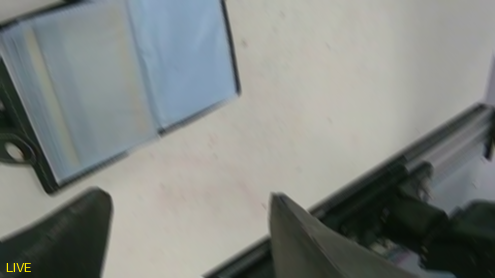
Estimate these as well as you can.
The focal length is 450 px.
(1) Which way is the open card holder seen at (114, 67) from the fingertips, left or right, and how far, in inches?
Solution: left: 1.9 inches
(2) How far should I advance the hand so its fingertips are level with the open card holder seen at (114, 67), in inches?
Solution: 4.8 inches
